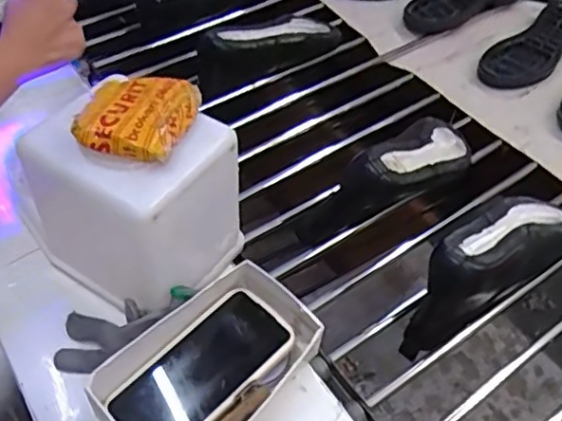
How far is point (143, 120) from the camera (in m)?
0.490
